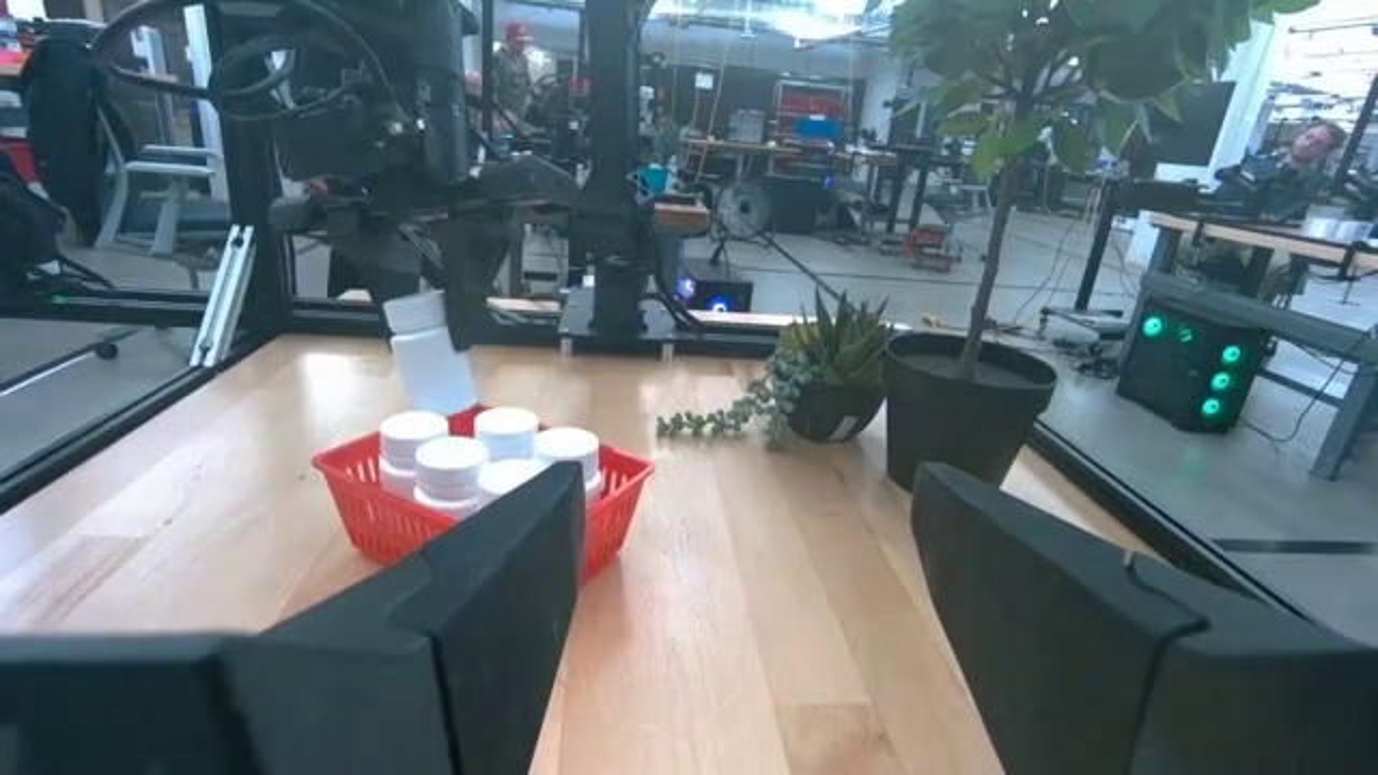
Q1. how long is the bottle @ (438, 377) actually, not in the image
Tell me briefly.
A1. It measures roughly 7.1 cm.

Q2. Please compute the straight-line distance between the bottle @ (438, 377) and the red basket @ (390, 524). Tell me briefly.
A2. roughly 8.9 cm

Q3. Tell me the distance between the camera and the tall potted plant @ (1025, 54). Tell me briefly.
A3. Around 39.3 cm.

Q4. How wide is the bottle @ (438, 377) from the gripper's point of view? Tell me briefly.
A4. I'd say 3.1 cm.

